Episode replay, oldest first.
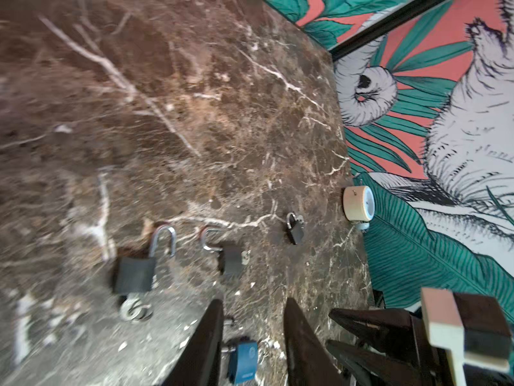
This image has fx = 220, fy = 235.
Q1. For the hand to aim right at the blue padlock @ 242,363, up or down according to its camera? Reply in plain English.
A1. Down, in the image.

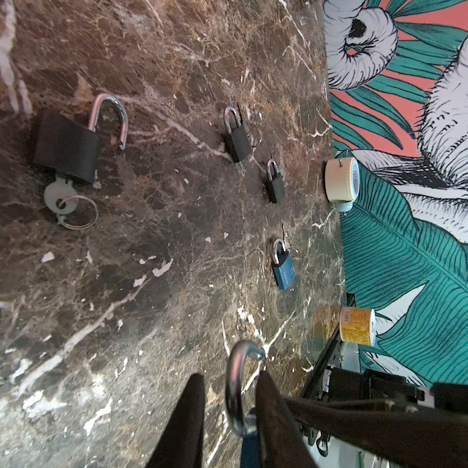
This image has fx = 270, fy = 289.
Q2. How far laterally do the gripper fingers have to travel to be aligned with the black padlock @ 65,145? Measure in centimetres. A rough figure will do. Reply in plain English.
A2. Probably 8 centimetres to the left.

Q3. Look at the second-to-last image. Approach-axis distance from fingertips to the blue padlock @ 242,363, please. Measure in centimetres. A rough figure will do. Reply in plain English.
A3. Approx. 8 centimetres.

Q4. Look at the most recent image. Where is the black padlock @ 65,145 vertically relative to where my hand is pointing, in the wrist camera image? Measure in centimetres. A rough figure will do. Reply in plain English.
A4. The black padlock @ 65,145 is 6 centimetres up.

